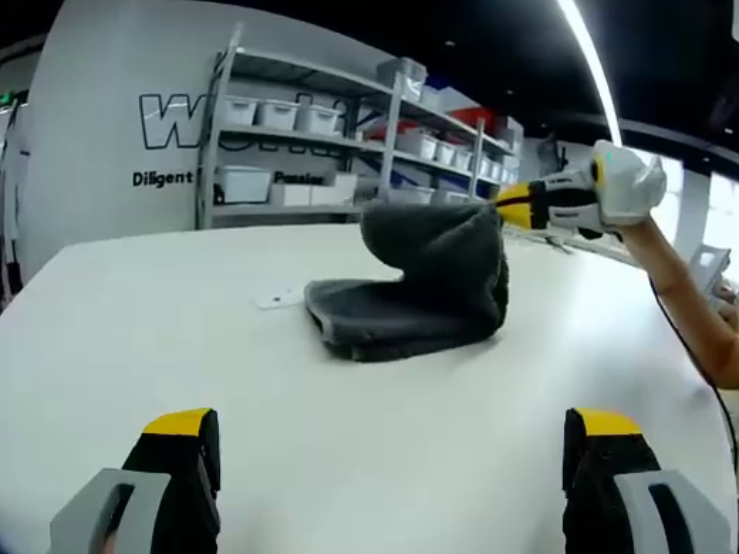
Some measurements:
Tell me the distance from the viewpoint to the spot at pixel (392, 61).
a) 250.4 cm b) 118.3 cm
a
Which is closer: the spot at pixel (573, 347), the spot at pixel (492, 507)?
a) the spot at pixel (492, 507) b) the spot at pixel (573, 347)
a
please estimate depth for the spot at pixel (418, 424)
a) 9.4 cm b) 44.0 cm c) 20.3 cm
c
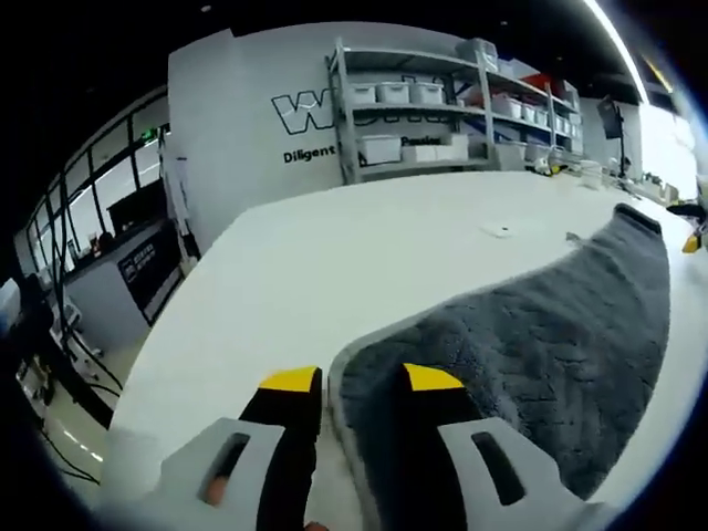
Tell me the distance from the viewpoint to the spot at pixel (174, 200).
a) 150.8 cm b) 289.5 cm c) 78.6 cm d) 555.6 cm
a
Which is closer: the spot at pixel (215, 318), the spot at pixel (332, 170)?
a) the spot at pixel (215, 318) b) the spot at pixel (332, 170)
a
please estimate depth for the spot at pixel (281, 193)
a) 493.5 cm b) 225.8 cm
b
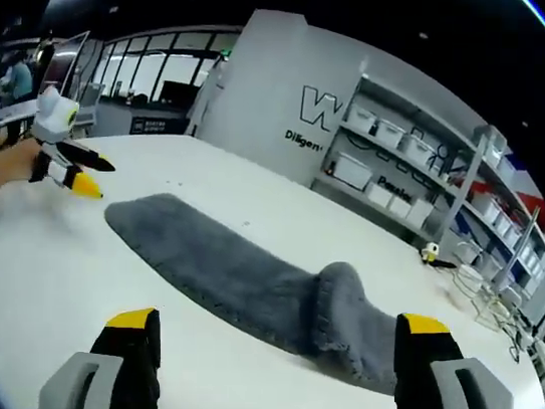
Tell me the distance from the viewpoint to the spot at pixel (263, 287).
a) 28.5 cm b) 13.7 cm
a
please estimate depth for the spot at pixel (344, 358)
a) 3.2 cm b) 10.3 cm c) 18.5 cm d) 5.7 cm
c
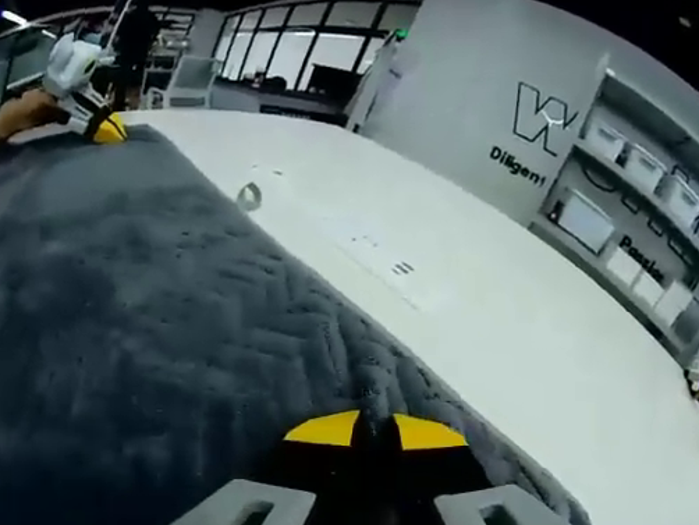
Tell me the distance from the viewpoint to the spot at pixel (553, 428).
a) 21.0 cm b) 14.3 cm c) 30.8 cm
b
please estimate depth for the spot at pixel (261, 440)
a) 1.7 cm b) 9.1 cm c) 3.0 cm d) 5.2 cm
b
